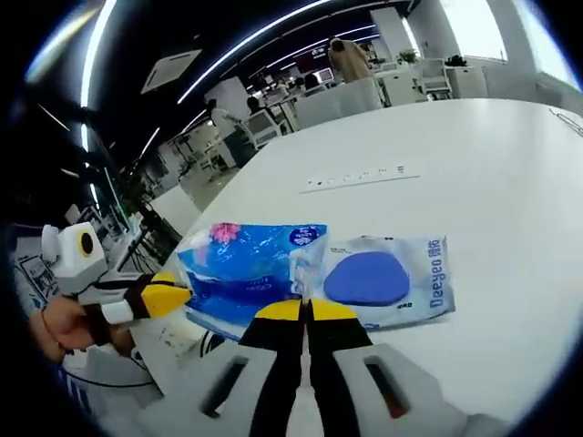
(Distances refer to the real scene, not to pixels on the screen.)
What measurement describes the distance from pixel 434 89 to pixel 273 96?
276.0 cm

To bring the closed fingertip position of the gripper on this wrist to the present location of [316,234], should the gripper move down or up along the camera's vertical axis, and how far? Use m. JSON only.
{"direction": "up", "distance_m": 0.038}

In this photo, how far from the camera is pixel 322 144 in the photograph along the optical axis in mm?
687

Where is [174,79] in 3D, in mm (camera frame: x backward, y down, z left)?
(-2437, -2549, 2456)

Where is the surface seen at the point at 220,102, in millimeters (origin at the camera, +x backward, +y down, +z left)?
(-4383, -3027, 2237)

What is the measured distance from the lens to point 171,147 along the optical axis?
4407 mm

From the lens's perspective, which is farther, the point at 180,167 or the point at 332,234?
the point at 180,167

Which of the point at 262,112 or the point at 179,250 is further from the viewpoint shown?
the point at 262,112

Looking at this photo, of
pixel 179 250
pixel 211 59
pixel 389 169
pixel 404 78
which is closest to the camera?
pixel 179 250

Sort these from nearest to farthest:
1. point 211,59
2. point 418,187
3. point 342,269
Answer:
point 342,269 → point 418,187 → point 211,59

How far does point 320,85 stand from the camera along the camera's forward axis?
2245 millimetres

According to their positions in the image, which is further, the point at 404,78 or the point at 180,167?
the point at 180,167

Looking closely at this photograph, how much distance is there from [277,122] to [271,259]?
2.89 meters

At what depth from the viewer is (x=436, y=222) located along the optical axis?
24.3 centimetres

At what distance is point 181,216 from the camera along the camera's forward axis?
1.83m

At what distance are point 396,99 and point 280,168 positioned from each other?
2629mm

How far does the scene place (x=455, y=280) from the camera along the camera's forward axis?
6.65 inches

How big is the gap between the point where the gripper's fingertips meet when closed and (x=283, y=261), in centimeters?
3.1

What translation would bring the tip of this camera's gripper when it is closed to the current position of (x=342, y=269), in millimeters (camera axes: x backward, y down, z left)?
(-122, 23, -44)

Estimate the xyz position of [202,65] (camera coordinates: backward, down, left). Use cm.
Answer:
(-286.1, -319.4, 215.6)

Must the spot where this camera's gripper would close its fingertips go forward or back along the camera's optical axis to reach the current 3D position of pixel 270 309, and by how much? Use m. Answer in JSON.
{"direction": "back", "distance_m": 0.031}

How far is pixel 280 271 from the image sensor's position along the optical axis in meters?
0.12

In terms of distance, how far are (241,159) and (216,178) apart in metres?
1.09

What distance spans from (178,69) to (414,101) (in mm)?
3976

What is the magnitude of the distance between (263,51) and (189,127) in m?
2.93

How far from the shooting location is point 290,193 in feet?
1.65

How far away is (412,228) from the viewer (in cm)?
25.9
